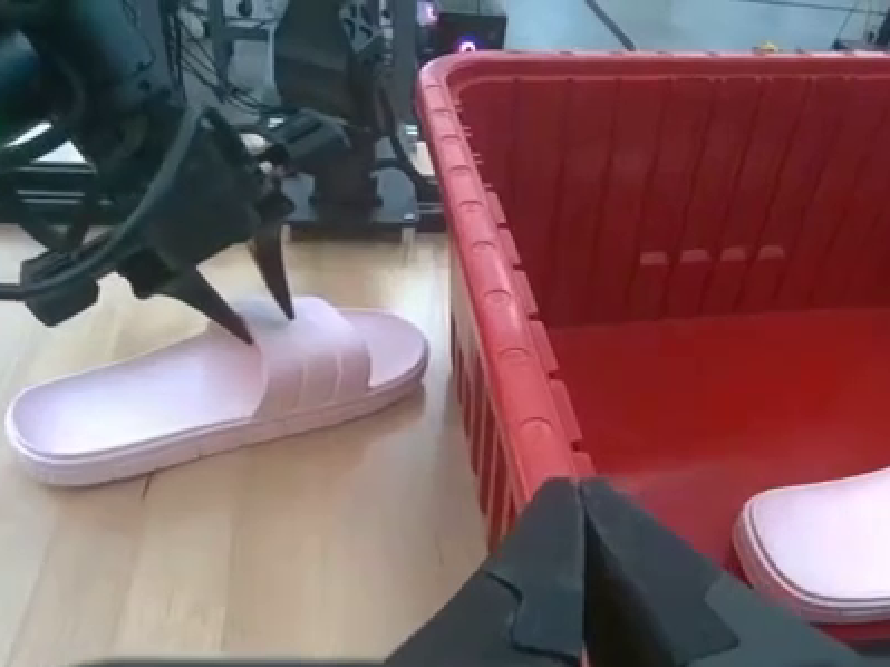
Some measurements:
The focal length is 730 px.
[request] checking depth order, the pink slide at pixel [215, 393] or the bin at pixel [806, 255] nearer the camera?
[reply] The pink slide
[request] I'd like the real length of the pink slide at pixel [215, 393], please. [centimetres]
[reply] Approximately 25 centimetres
